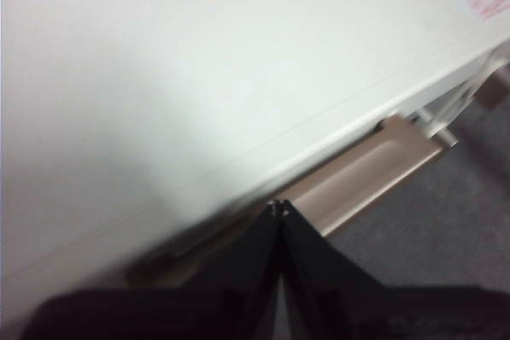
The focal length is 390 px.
**Say whether the handle is less than 24 millimetres from the pincer tips. Return a boolean.**
false

